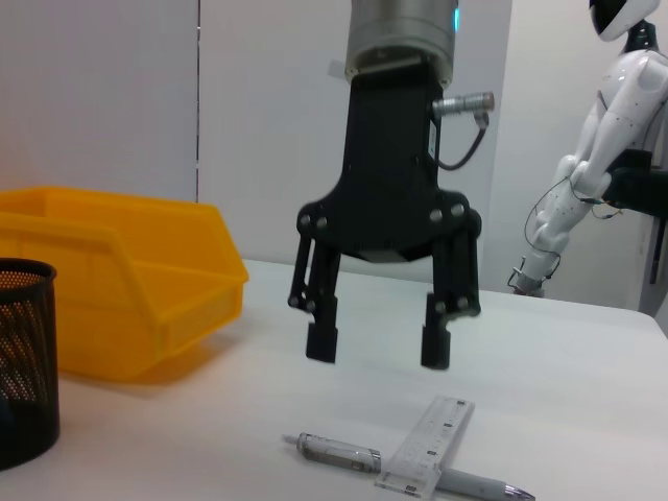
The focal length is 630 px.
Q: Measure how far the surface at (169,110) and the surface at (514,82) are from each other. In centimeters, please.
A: Roughly 188.6 centimeters in a straight line.
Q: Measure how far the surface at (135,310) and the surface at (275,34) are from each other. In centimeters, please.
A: Roughly 50.7 centimeters in a straight line.
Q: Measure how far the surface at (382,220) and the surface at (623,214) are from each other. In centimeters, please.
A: Roughly 236.0 centimeters in a straight line.
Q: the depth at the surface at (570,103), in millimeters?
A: 2385 millimeters from the camera.
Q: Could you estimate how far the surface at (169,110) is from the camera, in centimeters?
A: About 82.2 centimeters.
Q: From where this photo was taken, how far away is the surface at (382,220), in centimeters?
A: Approximately 32.8 centimeters.
